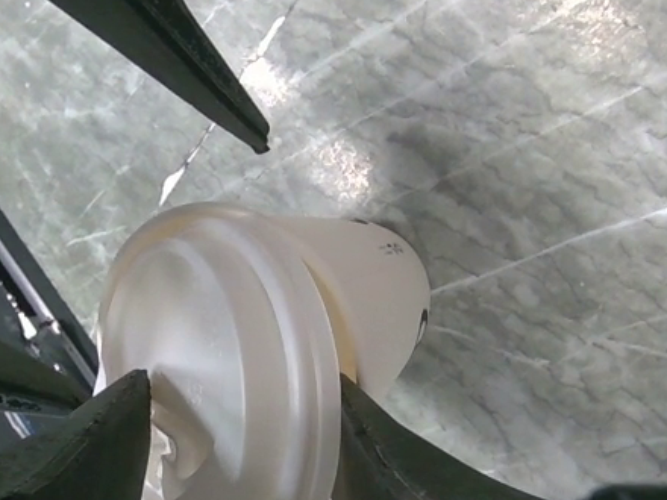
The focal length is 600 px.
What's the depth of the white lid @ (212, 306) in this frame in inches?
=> ~5.1 inches
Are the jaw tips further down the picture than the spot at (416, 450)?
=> no
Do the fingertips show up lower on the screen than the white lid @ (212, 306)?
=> yes
